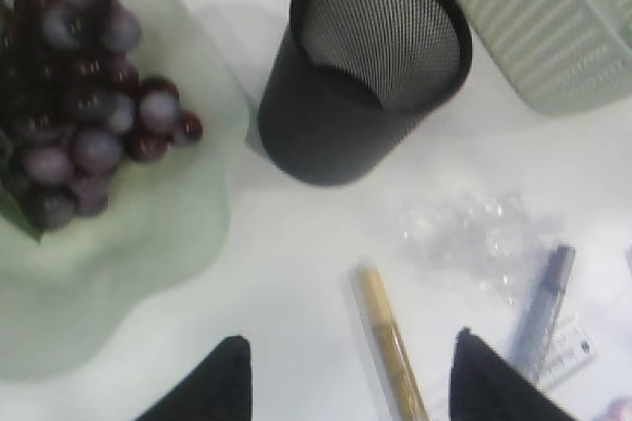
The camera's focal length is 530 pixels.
Would the centre of the photo get closer to the plate @ 64,289 if the plate @ 64,289 were nudged slightly leftward?
A. yes
B. no
B
With sorted(objs, key=lambda o: -o.x), would the plate @ 64,289 appear after or before a detection at the image's centre column?
A. before
B. after
B
